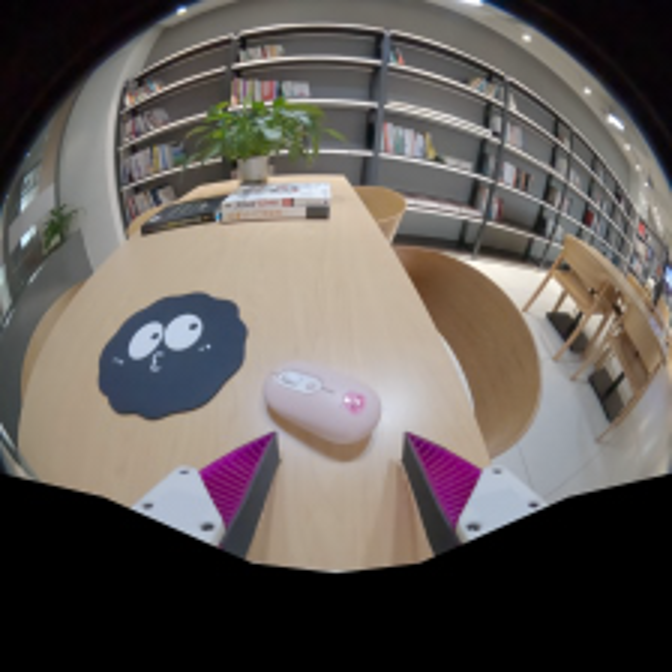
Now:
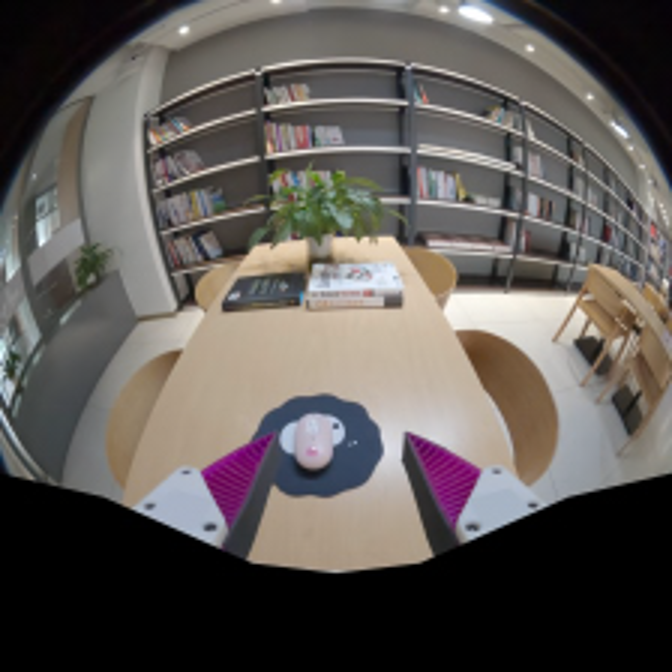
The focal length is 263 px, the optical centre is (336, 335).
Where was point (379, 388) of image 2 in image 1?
[267, 287]
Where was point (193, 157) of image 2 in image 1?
[161, 115]
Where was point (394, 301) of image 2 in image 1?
[318, 213]
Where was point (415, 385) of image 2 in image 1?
[318, 286]
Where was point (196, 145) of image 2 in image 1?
[166, 104]
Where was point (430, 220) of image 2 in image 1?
[394, 176]
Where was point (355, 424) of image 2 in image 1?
[219, 325]
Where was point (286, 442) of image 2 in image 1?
[135, 346]
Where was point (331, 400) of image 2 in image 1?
[202, 299]
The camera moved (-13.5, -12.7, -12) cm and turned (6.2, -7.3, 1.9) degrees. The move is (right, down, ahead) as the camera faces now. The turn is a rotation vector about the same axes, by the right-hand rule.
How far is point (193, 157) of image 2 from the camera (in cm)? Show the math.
Same point in image 1: (161, 115)
Lens distortion: too large to triangulate
Depth by eye ≈ 159.3 cm
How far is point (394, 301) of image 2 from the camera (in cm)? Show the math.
Same point in image 1: (318, 213)
Lens distortion: too large to triangulate
Depth by eye ≈ 71.2 cm
